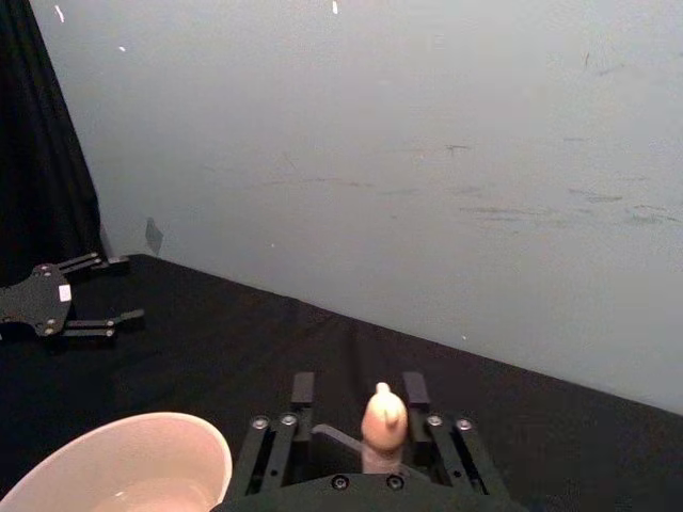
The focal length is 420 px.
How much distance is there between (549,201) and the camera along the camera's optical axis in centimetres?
36.9

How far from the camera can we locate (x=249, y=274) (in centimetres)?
67.1

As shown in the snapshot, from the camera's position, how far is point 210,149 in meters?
0.63

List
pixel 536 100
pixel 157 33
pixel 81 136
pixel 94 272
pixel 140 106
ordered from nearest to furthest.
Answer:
1. pixel 536 100
2. pixel 94 272
3. pixel 157 33
4. pixel 140 106
5. pixel 81 136

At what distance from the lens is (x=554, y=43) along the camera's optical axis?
1.071 feet

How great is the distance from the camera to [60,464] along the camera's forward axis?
0.27 metres

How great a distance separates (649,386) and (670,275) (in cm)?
10.8

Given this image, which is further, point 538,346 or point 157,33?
point 157,33

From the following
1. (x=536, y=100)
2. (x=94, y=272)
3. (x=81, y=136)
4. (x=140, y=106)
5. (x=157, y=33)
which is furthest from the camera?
(x=81, y=136)

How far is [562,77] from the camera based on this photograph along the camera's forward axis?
1.085ft

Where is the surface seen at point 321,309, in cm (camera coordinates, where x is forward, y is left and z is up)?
(57.2, 2.4, -7.3)

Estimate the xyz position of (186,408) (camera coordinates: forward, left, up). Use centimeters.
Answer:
(41.0, 15.0, -14.9)

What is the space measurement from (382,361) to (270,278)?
253mm

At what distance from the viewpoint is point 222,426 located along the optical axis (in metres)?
0.38

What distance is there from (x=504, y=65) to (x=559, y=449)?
0.32m

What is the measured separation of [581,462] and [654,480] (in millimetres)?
46

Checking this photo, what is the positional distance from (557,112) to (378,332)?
0.30 metres

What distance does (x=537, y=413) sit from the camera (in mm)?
369

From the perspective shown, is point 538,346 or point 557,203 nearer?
point 557,203

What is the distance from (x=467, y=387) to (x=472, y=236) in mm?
149

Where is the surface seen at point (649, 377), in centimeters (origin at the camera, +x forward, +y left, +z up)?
(36.8, -27.4, -10.7)

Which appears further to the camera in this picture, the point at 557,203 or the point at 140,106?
the point at 140,106

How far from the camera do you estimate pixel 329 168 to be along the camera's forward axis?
19.84 inches
